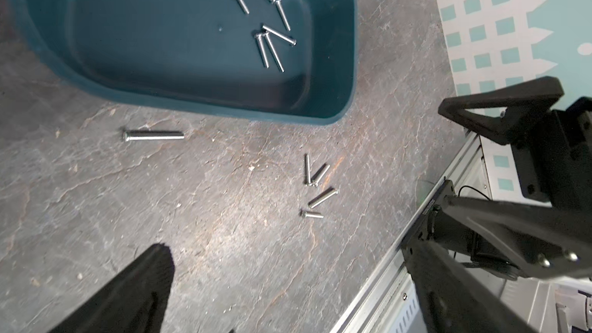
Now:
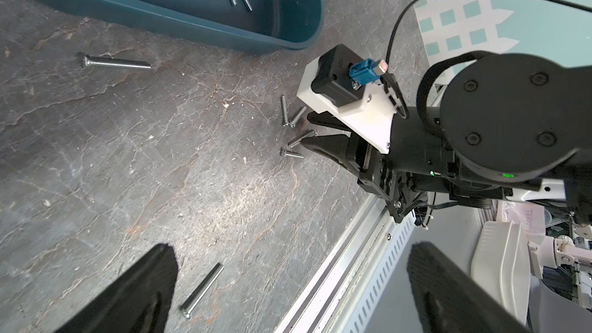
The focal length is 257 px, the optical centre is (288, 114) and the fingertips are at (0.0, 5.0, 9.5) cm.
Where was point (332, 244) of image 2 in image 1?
[345, 306]
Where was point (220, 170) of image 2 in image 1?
[240, 234]
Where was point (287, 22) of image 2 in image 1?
[318, 92]
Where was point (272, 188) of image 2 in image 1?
[289, 250]
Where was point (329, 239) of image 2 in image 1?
[343, 301]
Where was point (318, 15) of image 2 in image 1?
[350, 86]
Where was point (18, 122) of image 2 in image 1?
[61, 199]
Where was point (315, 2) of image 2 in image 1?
[348, 72]
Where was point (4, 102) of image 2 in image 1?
[50, 180]
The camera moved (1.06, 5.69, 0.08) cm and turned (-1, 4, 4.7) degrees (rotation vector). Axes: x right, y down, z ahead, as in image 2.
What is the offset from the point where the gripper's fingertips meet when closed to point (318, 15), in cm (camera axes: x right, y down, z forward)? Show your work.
In image 1: (350, 86)
Lens distortion: small, but non-square pixels can throw off triangulation
Depth: about 25.6 cm
Right of the camera: about 3.0 cm
Down from the camera: about -9.2 cm
From the fingertips = (right, down, depth) - fingertips = (3.0, -9.2, 25.6) - (0.0, 5.0, 9.5) = (3.0, -14.2, 16.1) cm
Between the fingers? no
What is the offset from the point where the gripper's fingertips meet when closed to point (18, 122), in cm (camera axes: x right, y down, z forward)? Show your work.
In image 1: (61, 199)
Lens distortion: small
Corrected for the turn = (61, 199) rotated by (1, -4, -4.7) degrees = (37, 220)
Disparity in y = 220 - 122 = 98 px
Pixels from centre = 220 - 114 = 106 px
Depth = (focal length * move down - pixels from centre * move ahead) / disparity = (257 * 5.69 - 106 * 0.08) / 98 = (1462.33 - 8.48) / 98 = 1453.85 / 98 = 14.8 cm
Right of the camera = (x - centre x) * depth / focal length = (18 - 288) * 14.8 / 257 = -15.5 cm
Down from the camera = (y - centre y) * depth / focal length = (122 - 114) * 14.8 / 257 = 0.5 cm
From the fingertips = (right, down, depth) - fingertips = (-15.5, 0.5, 14.8) - (0.0, 5.0, 9.5) = (-15.5, -4.5, 5.3) cm
Between the fingers? no
